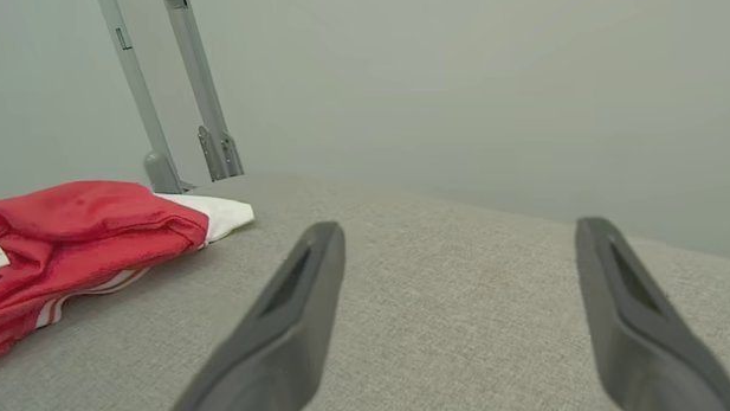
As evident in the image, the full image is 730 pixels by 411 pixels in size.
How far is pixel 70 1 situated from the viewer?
0.942 metres

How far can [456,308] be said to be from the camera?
1.124ft

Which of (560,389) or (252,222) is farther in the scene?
(252,222)

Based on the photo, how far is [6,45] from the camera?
35.21 inches

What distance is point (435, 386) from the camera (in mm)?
291

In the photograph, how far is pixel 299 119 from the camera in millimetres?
1002

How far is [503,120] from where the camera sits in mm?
735

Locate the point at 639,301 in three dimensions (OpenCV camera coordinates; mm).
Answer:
(43, 15, 87)

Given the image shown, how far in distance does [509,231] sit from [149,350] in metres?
0.250

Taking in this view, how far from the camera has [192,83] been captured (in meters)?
1.134

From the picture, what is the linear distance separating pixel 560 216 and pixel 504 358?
0.481 meters

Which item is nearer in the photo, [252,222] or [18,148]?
[252,222]

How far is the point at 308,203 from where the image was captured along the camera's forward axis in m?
0.527

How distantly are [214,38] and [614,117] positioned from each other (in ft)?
2.347

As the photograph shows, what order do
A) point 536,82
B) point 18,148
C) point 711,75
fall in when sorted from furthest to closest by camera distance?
point 18,148 → point 536,82 → point 711,75

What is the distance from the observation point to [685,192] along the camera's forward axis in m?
0.616

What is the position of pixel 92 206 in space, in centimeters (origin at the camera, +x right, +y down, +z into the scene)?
(-19.4, 0.1, 44.6)

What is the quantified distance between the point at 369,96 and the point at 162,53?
42.9 cm

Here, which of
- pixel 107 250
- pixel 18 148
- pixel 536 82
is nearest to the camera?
pixel 107 250

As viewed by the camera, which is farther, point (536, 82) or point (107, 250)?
point (536, 82)

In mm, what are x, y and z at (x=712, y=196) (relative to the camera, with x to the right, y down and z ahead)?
(378, -9, 595)

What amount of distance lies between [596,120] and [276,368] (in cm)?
64.3

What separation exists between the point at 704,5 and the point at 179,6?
86.0 centimetres
